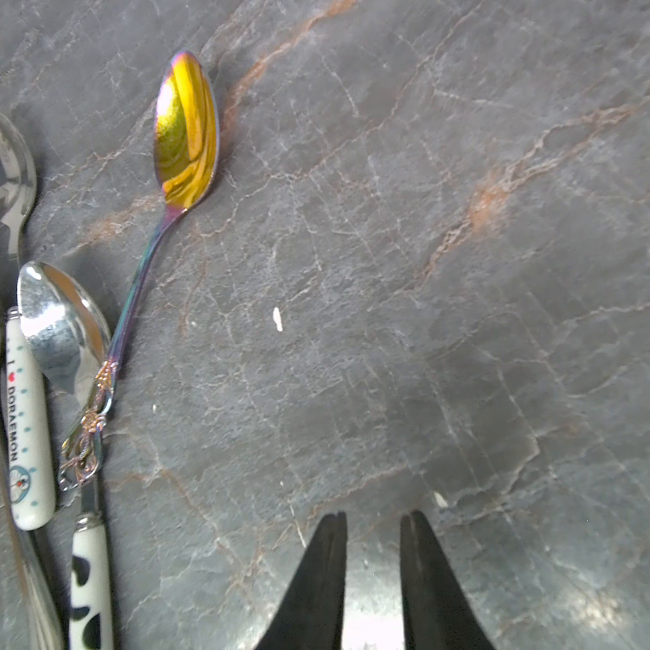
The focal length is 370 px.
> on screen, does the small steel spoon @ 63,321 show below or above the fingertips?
Above.
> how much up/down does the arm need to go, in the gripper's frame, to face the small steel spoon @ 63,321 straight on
Up: 2.3 cm.
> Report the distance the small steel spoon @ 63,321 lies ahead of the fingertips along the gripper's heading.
Approx. 6.9 cm.
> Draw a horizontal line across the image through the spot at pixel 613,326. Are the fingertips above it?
No.
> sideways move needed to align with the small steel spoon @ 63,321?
Left: 12.7 cm.
